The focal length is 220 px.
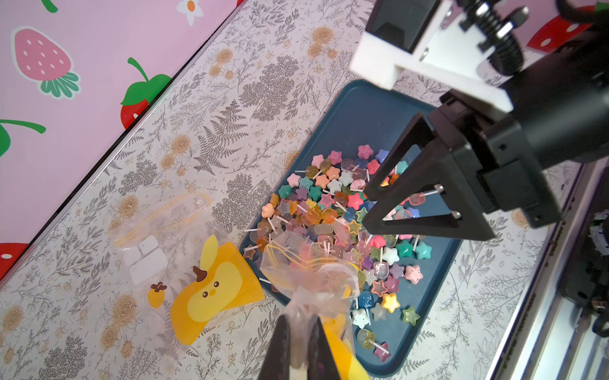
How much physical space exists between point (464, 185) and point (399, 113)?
0.30 m

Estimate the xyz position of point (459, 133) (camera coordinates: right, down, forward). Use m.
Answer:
(0.085, -0.029, 0.124)

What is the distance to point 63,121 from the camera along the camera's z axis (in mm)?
402

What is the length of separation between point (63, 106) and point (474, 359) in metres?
0.74

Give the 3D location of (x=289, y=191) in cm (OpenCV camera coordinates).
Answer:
(-2.5, 0.4, 36.5)

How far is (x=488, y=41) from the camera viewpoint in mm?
107

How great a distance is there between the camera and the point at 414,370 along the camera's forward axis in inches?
10.83

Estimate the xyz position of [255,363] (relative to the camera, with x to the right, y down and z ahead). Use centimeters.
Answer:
(-6.9, 23.0, 30.2)

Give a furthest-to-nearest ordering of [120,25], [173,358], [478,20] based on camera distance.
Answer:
[120,25] → [173,358] → [478,20]

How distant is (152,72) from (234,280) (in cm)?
46.5

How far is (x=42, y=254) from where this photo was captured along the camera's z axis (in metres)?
0.41

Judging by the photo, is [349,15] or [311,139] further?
[349,15]

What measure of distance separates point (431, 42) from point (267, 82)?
0.40m

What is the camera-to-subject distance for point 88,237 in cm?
40.5

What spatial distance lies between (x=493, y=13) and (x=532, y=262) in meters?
0.34

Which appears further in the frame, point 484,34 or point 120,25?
point 120,25

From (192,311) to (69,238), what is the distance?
32.0 cm

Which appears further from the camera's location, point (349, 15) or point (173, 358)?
point (349, 15)

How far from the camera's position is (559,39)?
0.41m

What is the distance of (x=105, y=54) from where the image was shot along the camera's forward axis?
413mm

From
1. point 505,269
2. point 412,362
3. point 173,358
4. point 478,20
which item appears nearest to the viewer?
point 478,20

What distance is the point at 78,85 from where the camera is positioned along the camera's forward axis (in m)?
0.40

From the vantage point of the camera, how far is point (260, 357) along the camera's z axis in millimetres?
304
